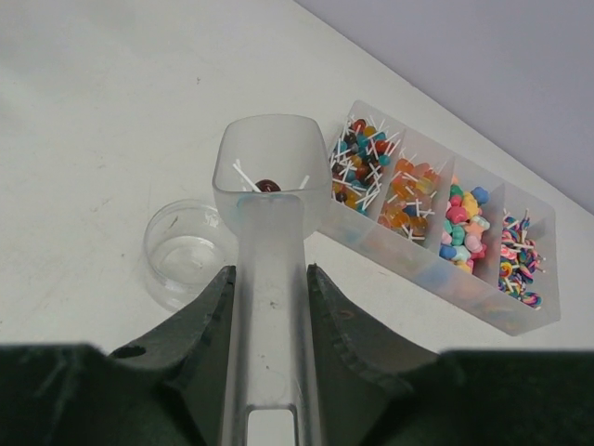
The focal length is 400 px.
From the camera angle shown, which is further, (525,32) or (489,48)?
(489,48)

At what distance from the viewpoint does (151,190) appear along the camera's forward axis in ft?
1.320

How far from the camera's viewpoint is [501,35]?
543 mm

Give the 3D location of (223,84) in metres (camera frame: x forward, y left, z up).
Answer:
(0.518, 0.097, 0.181)

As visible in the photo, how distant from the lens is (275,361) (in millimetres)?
113

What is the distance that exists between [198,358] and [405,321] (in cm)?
38.5

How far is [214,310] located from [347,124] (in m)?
0.405

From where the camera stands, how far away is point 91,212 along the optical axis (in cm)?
36.9

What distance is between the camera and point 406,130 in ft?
1.651

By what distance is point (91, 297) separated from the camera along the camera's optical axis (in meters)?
0.330

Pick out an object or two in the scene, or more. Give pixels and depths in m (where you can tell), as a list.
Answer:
- clear plastic scoop [271, 177]
- jar [184, 251]: 0.380 m

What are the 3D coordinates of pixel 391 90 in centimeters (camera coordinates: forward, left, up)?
(63.1, -14.5, 20.6)

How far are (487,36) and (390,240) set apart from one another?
343 millimetres

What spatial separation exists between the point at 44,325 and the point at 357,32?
1.965 feet

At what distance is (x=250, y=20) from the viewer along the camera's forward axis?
0.610m

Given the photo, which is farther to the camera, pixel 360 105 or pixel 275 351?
pixel 360 105

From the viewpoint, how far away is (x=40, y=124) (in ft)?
1.307

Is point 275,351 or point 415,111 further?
point 415,111
